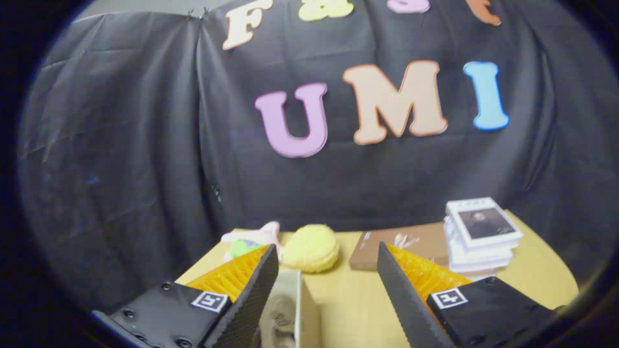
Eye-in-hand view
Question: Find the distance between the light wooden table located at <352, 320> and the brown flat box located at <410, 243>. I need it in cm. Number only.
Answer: 28.5

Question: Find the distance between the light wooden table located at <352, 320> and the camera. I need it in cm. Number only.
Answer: 34.4

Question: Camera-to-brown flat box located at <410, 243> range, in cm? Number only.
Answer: 50.1

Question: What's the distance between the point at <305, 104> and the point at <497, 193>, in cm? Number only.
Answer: 93.6

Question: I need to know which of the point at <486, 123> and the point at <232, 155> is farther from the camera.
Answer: point at <232, 155>

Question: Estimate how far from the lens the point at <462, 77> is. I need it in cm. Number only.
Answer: 58.5

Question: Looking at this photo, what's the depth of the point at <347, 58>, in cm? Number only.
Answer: 72.1

